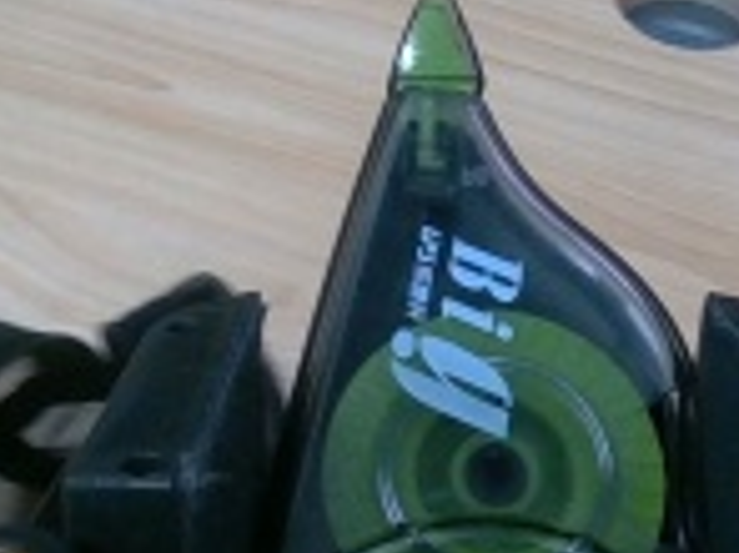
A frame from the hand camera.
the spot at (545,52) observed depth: 14 inches
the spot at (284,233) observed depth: 12 inches
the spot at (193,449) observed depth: 3 inches
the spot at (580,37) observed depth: 14 inches
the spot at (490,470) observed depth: 3 inches
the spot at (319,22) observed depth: 14 inches
